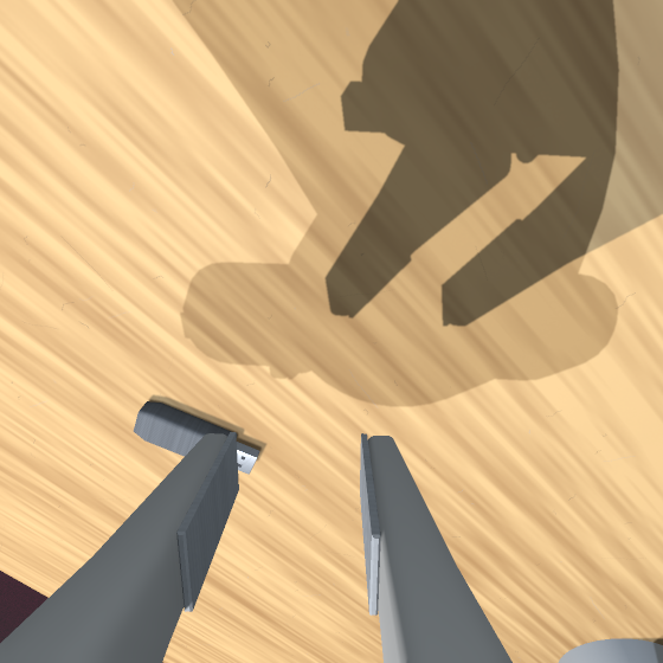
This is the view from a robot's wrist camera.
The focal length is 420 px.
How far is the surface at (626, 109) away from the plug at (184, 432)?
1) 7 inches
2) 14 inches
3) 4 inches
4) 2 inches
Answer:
1
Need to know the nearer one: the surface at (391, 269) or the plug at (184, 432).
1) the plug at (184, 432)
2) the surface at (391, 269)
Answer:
2
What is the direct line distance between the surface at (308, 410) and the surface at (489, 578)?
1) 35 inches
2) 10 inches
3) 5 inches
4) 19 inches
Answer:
3
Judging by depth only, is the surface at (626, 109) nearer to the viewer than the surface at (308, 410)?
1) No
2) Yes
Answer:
2
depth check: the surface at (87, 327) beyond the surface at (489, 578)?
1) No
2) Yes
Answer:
1
